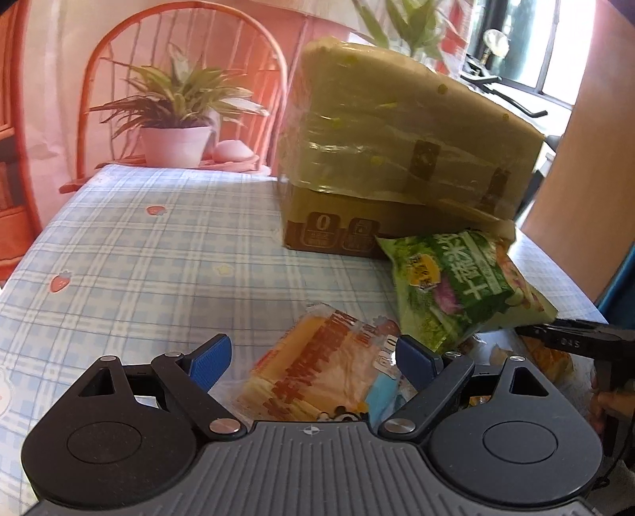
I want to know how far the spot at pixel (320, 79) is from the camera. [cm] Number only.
21.7
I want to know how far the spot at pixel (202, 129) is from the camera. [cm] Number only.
49.9
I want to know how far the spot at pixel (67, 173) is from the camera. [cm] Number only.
41.0
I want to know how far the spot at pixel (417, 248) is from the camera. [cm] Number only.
27.1
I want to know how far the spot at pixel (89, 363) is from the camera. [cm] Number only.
16.6
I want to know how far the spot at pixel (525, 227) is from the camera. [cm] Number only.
63.9
